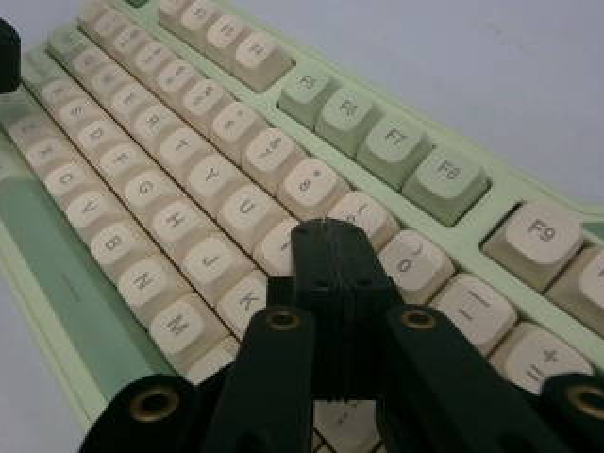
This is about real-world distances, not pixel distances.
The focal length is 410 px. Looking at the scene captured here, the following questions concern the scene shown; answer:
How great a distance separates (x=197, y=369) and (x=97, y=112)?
0.115 meters

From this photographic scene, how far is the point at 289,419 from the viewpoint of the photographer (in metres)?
0.048

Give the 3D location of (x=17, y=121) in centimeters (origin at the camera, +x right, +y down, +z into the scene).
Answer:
(-11.9, -4.4, 16.7)

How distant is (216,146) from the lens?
14.7 centimetres

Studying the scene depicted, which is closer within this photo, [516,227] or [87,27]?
[516,227]

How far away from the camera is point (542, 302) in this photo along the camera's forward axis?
0.341 feet

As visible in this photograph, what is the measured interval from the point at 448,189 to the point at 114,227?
0.104m

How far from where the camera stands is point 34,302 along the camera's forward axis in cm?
13.0

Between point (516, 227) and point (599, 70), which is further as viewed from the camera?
point (599, 70)

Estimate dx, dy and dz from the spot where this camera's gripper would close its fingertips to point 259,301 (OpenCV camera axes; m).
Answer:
(-0.017, 0.014, 0.000)

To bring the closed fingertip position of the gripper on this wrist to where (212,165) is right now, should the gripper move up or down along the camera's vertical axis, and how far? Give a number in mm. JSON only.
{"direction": "up", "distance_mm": 27}

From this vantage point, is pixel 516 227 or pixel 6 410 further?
pixel 6 410

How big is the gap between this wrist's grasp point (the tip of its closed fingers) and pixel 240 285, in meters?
0.025

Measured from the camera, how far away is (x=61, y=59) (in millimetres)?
186

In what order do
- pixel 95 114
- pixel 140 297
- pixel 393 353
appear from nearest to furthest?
1. pixel 393 353
2. pixel 140 297
3. pixel 95 114

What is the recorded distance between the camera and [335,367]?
75 millimetres

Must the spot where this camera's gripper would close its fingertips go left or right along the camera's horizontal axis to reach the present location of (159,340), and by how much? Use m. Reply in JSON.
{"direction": "left", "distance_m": 0.044}

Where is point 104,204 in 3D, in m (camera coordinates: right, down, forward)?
(-0.068, -0.007, 0.138)

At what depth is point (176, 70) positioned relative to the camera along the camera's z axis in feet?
0.524

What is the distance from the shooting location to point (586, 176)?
152 millimetres

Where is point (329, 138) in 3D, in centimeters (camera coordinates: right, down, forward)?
(0.9, -2.9, 13.8)

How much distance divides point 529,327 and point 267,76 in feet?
0.389

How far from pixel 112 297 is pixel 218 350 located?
0.134 ft

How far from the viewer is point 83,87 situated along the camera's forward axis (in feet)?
0.584

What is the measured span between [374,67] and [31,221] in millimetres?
160

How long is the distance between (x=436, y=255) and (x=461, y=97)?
10.2 centimetres

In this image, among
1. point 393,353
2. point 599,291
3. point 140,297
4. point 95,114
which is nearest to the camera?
point 393,353
